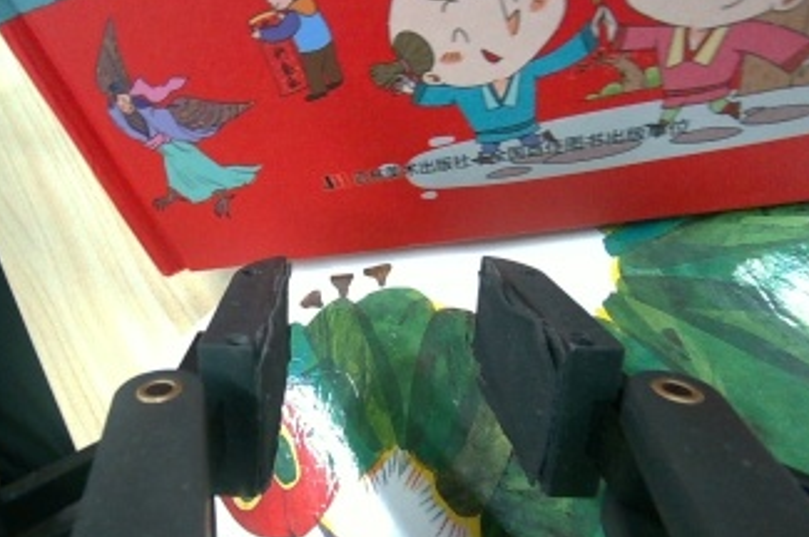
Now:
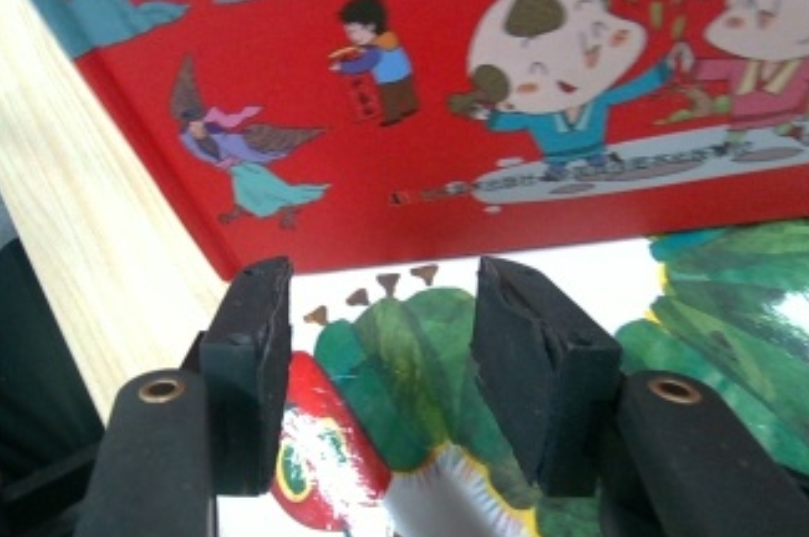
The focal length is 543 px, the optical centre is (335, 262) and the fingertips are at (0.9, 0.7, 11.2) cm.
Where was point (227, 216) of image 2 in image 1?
[162, 201]
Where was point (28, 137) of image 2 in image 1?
[4, 144]
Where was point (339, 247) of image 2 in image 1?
[275, 237]
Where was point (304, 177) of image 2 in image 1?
[235, 158]
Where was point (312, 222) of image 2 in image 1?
[246, 209]
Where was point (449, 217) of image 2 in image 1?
[385, 204]
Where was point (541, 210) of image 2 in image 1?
[479, 196]
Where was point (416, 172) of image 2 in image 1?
[348, 153]
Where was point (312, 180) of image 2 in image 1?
[243, 161]
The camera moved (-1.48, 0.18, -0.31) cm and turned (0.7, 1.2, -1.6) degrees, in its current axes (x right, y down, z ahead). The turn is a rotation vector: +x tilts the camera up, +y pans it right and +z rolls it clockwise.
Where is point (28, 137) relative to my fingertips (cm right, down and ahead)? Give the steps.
Same point in image 1: (4, 144)
Lens distortion: small
Corrected for the turn = (4, 144) rotated by (-0.7, -1.2, 1.6) degrees = (-7, 140)
Shift in x = -7 - 28 = -35 px
Pixels from centre = -7 - 335 = -342 px
Depth = (focal length * move right - pixels from centre * move ahead) / shift = (543 * (-1.48) - (-342) * (-0.31)) / (-35) = (-803.64 - 106.02) / (-35) = -909.66 / (-35) = 26.0 cm
Right of the camera = (x - centre x) * depth / focal length = (28 - 335) * 26.0 / 543 = -14.7 cm
Down from the camera = (y - centre y) * depth / focal length = (137 - 262) * 26.0 / 543 = -6.0 cm
From the fingertips = (right, down, depth) - fingertips = (-14.7, -6.0, 26.0) - (0.9, 0.7, 11.2) = (-15.6, -6.7, 14.8) cm
Would the fingertips close on that exact spot? no
